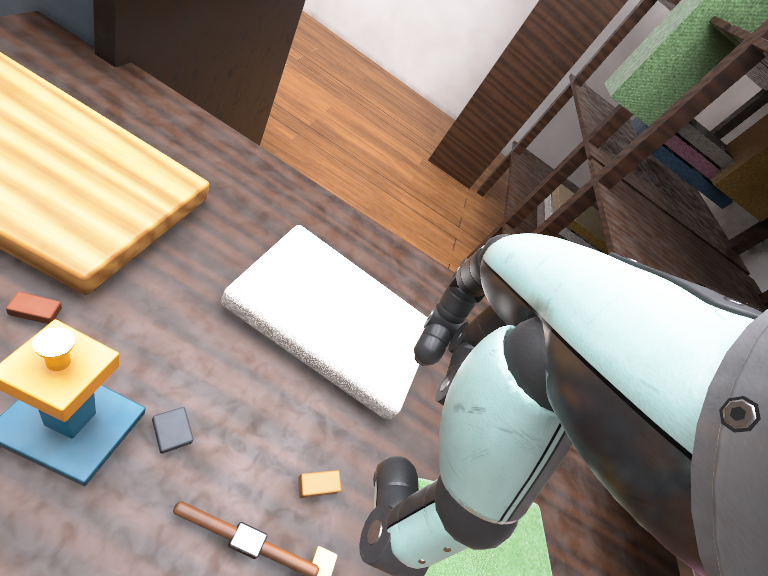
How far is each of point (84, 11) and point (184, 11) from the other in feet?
0.74

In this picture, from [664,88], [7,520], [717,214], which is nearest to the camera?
[7,520]

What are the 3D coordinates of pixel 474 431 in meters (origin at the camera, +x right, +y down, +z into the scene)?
(0.020, 0.032, 0.089)

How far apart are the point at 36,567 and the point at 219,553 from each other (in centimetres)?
17.9

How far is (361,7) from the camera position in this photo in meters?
3.45

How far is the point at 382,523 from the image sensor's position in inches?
4.79

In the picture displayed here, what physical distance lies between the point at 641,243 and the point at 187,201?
1361 mm

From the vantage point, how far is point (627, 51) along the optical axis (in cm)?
314.2

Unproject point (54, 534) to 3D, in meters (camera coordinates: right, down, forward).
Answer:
(-0.358, 0.268, 0.430)

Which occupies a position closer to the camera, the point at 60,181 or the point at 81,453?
the point at 81,453

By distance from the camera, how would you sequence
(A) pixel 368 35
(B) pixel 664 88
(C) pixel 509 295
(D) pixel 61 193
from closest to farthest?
(C) pixel 509 295 → (D) pixel 61 193 → (B) pixel 664 88 → (A) pixel 368 35

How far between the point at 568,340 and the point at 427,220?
2571mm

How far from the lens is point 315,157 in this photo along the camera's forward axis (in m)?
2.40

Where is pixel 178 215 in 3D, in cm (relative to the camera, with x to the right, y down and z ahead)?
(-36.9, -13.0, 71.0)

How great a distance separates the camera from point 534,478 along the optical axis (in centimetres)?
8.9

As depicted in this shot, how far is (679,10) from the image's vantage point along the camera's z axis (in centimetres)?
151.9

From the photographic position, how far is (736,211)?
7.107ft

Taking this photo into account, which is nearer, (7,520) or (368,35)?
(7,520)

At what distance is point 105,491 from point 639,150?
1700mm

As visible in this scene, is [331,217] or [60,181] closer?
[60,181]

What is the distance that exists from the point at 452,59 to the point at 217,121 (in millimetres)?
3204

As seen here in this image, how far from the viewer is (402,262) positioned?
977mm

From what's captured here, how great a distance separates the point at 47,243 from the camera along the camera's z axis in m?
0.55
